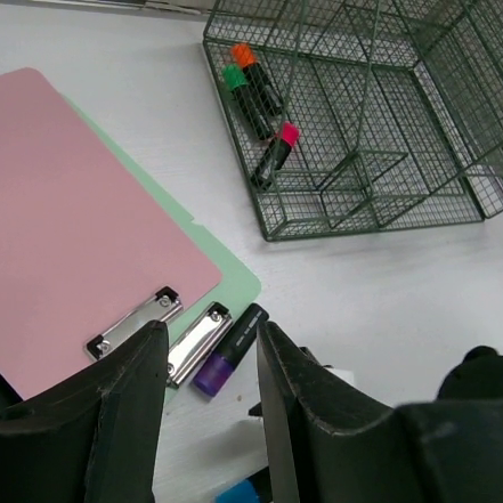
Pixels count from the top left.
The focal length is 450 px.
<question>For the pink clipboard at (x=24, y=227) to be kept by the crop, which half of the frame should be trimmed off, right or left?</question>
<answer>Right.</answer>
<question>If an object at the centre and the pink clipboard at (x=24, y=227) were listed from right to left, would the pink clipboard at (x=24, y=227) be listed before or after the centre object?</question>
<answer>After.</answer>
